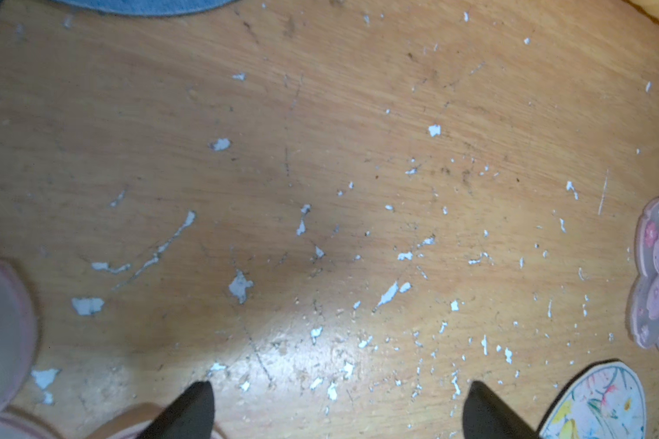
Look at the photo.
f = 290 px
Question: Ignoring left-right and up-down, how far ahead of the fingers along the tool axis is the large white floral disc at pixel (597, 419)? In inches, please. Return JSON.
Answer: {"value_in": 3.3}

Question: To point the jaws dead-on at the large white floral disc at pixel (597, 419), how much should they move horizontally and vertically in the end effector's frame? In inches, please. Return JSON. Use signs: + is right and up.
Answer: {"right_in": 8.7, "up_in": -5.9}

